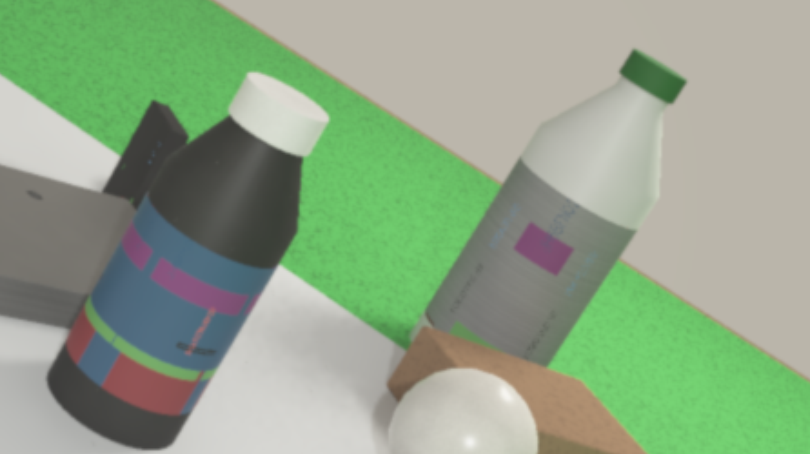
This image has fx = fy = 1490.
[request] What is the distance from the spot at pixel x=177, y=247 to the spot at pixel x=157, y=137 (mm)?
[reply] 198
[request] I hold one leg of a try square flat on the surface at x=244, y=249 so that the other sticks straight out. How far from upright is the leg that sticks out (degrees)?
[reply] 90
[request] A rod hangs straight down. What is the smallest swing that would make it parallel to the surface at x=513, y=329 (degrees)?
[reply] 0
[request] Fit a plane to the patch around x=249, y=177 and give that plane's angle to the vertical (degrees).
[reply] 25
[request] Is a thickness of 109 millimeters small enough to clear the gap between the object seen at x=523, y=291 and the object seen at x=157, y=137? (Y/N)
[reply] Y
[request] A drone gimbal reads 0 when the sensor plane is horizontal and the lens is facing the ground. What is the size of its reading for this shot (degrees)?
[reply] 76
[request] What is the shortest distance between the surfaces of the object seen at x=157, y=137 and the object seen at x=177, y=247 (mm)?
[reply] 140
